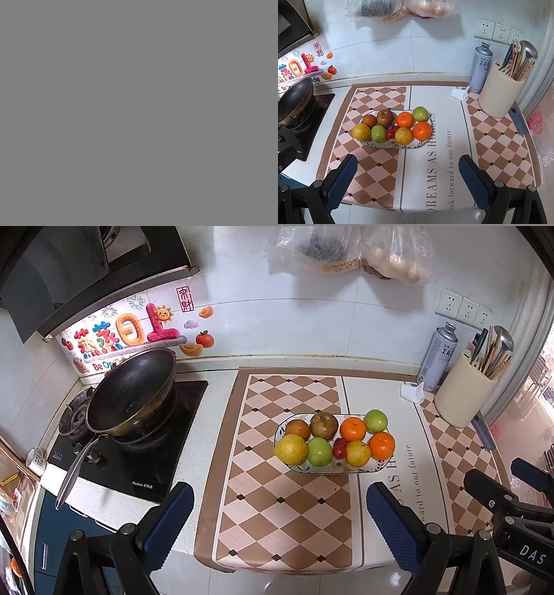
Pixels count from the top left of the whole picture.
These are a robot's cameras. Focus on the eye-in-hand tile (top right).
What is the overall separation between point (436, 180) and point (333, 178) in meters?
0.358

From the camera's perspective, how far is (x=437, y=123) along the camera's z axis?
1.642ft

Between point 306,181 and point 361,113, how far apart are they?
39.1 centimetres

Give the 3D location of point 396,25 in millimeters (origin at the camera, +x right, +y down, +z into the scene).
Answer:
(-74, -348, 451)

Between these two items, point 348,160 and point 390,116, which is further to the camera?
point 390,116

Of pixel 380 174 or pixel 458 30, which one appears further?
pixel 458 30

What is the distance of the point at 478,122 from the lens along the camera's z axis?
0.496 meters

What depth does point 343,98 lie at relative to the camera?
24.19 inches

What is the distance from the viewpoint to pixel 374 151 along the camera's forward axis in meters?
0.432

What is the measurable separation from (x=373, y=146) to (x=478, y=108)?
0.457 meters

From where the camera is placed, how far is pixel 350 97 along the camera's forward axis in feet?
2.016

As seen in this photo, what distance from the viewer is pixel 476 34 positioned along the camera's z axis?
1.496ft

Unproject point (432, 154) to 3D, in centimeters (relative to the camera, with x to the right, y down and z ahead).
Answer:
(5.7, 14.0, 42.2)

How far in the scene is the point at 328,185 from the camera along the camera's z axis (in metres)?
0.064

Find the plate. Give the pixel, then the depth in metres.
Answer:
[365, 144], 0.426 metres

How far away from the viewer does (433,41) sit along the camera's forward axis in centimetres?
50.5

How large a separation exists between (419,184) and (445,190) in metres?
0.082

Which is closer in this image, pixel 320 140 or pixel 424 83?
pixel 320 140
